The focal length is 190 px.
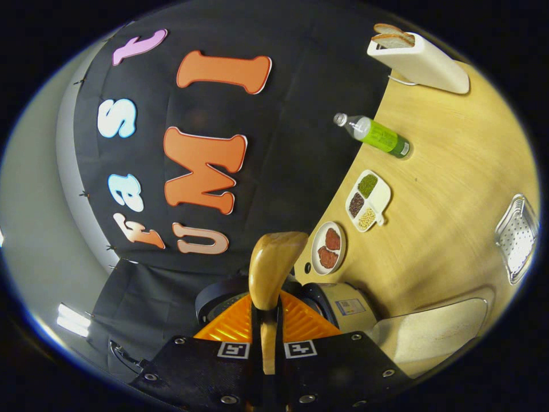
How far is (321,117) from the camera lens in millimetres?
507

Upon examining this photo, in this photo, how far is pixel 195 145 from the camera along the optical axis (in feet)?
1.796

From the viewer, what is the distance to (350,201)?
56.2 centimetres

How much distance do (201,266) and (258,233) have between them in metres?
0.426

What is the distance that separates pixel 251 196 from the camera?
27.81 inches

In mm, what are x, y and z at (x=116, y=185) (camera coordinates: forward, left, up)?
(596, 710, 116)

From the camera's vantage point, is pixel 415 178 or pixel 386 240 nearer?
pixel 415 178

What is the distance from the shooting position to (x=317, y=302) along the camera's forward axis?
302mm

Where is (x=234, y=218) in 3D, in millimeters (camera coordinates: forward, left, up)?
(776, 172, -63)

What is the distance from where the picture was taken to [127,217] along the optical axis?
718 millimetres

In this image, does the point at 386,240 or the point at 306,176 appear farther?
the point at 306,176

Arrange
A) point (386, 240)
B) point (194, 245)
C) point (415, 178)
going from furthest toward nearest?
1. point (194, 245)
2. point (386, 240)
3. point (415, 178)

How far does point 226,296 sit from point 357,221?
1.399 ft

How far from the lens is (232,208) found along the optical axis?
739mm

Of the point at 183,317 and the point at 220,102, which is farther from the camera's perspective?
the point at 183,317

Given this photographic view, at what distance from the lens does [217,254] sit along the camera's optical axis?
0.883 metres

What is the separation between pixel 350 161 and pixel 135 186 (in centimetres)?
88.1

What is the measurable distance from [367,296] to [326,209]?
0.462 metres

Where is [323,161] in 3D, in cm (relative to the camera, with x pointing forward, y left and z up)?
(61.9, -17.7, 18.1)

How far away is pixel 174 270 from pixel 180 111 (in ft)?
3.400

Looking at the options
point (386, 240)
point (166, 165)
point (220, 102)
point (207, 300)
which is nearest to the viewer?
point (207, 300)

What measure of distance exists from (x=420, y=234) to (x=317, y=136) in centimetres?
45.0

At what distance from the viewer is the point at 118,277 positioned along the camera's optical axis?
2.177 feet
